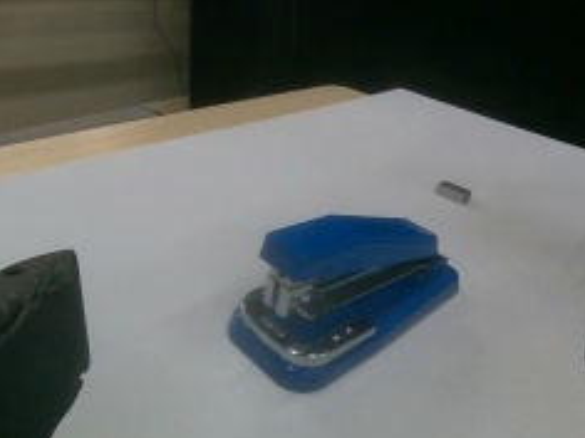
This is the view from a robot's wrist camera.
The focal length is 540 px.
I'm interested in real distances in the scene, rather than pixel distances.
<question>Point x=33, y=412 to point x=117, y=251, how far?</question>
<answer>24.1 cm</answer>
<question>distance from camera to point x=177, y=11?</question>
<answer>177.2 cm</answer>
<question>Give the depth of point x=33, y=412 relative to the camera.</question>
<answer>7.1 cm</answer>
<question>From point x=177, y=11, how far is point x=539, y=330?</question>
<answer>173.6 cm</answer>
<question>Please identify which of point x=501, y=419 and point x=539, y=330 is nearest the camera.</question>
<answer>point x=501, y=419</answer>
<question>Depth-wise, which is further back, point x=117, y=251 or point x=306, y=295?</question>
<answer>point x=117, y=251</answer>
<question>Quick one: depth of point x=422, y=275?</question>
<answer>29.3 cm</answer>
